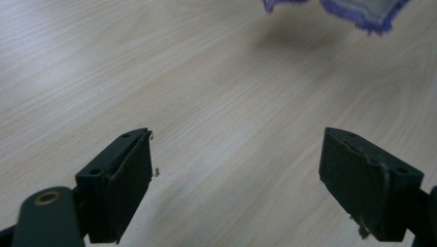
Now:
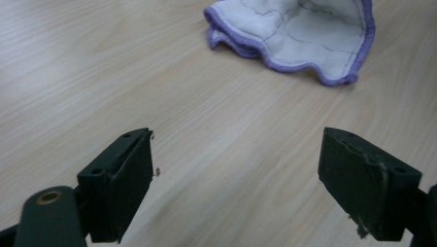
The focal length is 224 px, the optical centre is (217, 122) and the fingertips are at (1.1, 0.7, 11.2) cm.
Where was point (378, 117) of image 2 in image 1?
[405, 111]
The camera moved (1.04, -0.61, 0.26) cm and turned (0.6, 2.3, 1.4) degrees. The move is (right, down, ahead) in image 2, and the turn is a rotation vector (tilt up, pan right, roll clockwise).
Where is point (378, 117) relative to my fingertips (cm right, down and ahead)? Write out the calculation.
Match in image 1: (405, 111)
Lens distortion: small
Corrected for the turn = (405, 111) rotated by (-0.6, -2.3, -1.4) degrees = (390, 109)
Parallax in x = 390 − 378 = 12 px
Pixels from centre = 390 − 217 = 173 px
Depth = (focal length × move right − pixels from centre × move ahead) ÷ parallax = (224 × 1.04 − 173 × 0.26) ÷ 12 = (232.96 − 44.98) ÷ 12 = 187.98 ÷ 12 = 15.7 cm
Right of the camera ≈ 11.5 cm
Down from the camera ≈ -0.4 cm
From the fingertips = (right, down, depth) − fingertips = (11.5, -0.4, 15.7) − (1.1, 0.7, 11.2) = (10.4, -1.1, 4.5) cm
If I closed now, would that point be between the fingertips? no
